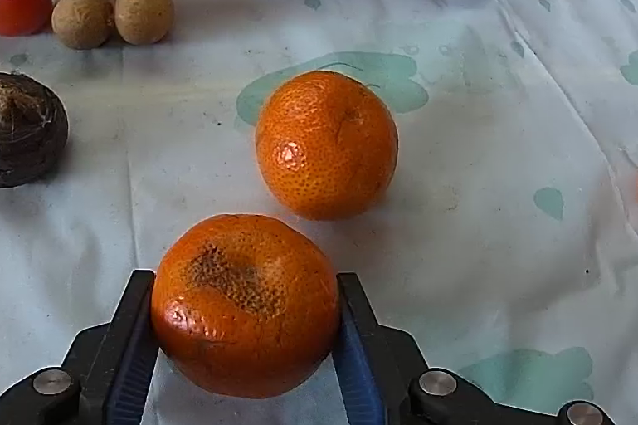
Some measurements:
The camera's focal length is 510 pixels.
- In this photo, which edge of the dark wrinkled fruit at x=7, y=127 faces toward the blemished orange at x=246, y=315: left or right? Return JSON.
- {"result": "right"}
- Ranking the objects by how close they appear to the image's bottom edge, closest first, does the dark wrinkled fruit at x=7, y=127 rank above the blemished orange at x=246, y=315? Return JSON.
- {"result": "no"}
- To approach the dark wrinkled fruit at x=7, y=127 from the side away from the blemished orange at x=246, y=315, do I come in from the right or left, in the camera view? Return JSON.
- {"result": "left"}
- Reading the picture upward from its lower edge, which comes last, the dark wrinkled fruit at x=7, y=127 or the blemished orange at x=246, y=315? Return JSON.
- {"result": "the dark wrinkled fruit"}
